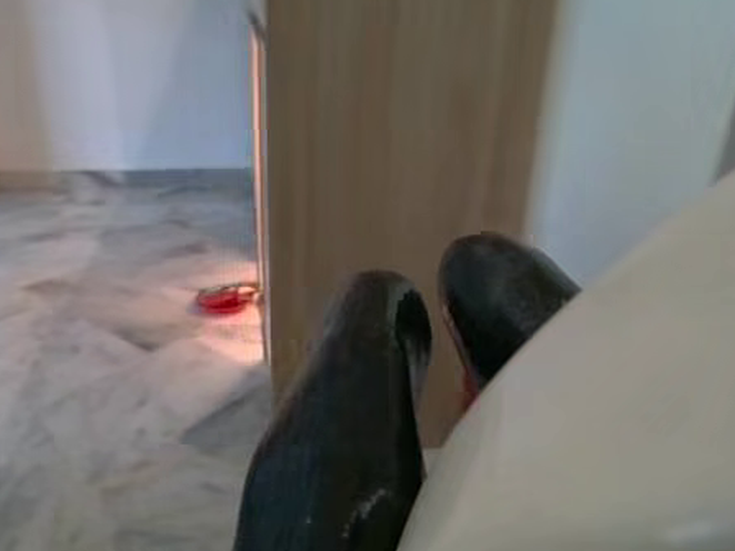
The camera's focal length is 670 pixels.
* **depth reading for the surface at (535, 399):** 8.4 centimeters.
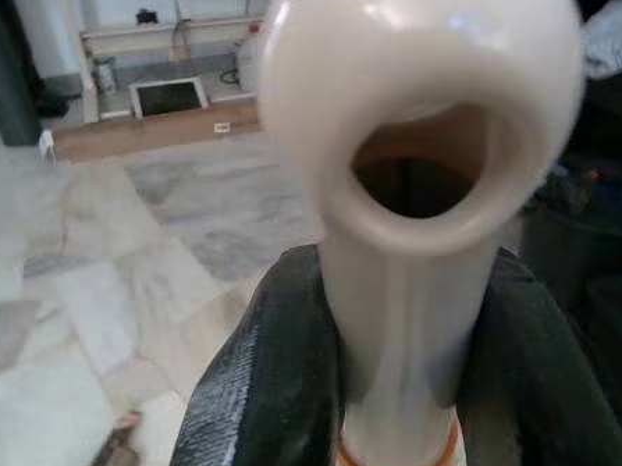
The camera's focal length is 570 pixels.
* **depth reading for the cream broom handle near (402, 317):** 6.8 centimeters.
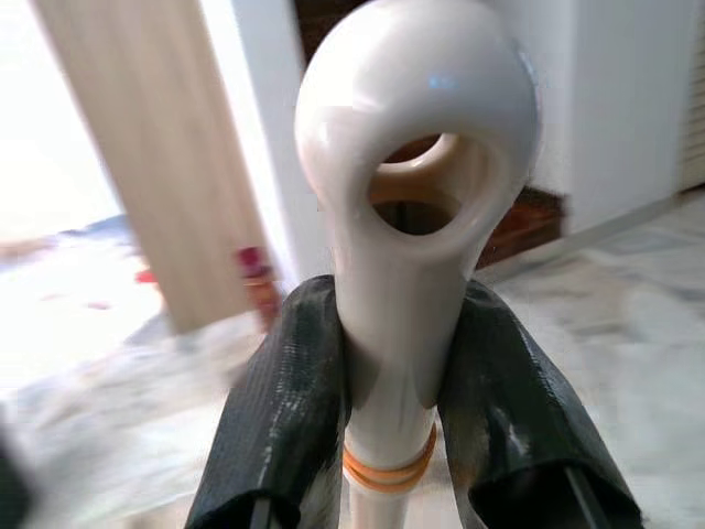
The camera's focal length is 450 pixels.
* **depth reading for the pale brush handle near (413, 165):** 6.9 centimeters.
